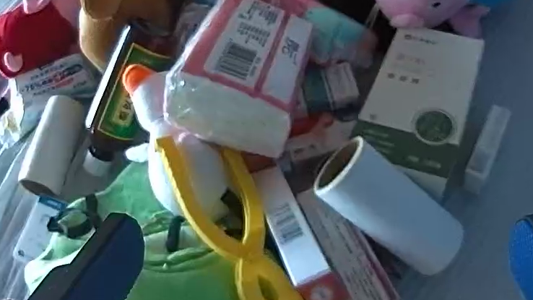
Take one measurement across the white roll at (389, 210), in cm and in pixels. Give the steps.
Physical size ≈ 4.4 cm
Edges: (368, 236), (413, 181)
Size in the image = √((413 - 368)² + (236 - 181)²) = 71 px
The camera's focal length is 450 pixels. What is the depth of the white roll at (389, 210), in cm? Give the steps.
Distance from the camera = focal length · physical size / size in the image = 450 · 4.4 / 71 = 27.9 cm
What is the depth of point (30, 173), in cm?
34.3
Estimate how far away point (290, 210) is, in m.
0.278
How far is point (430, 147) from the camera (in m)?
0.297
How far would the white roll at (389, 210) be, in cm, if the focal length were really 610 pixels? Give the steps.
Distance from the camera = focal length · physical size / size in the image = 610 · 4.4 / 71 = 37.8 cm
